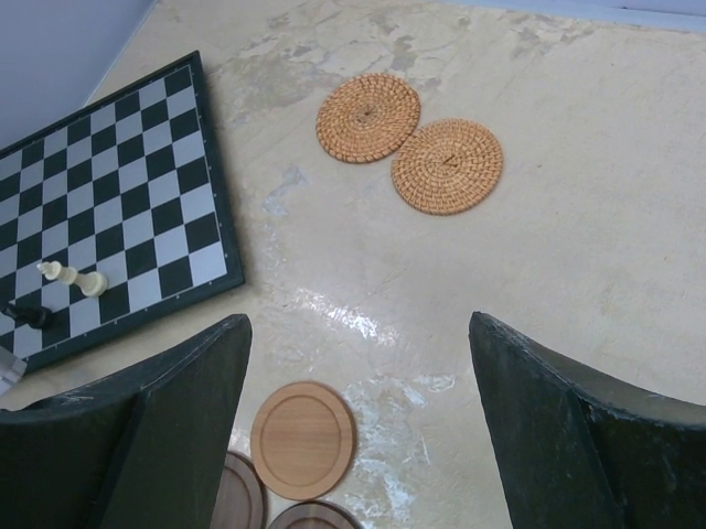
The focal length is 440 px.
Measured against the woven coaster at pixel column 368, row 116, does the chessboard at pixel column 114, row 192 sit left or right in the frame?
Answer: Left
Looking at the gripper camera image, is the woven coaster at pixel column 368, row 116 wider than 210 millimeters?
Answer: Nope
